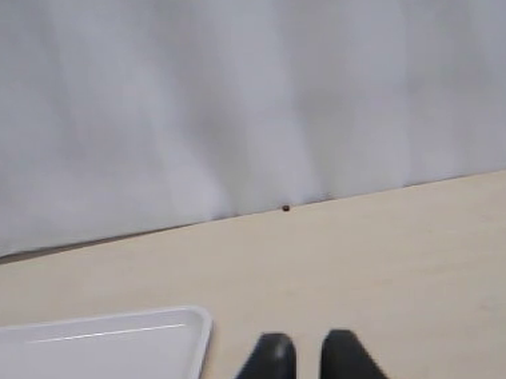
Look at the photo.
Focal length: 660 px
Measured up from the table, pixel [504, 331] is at 0 cm.
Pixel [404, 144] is 5 cm above the table.
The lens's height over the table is 29 cm.
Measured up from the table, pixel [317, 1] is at 20 cm.
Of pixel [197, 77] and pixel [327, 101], pixel [327, 101] is lower.
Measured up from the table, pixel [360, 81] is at 12 cm.
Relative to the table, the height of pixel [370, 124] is 8 cm.
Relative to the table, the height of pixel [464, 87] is 10 cm.
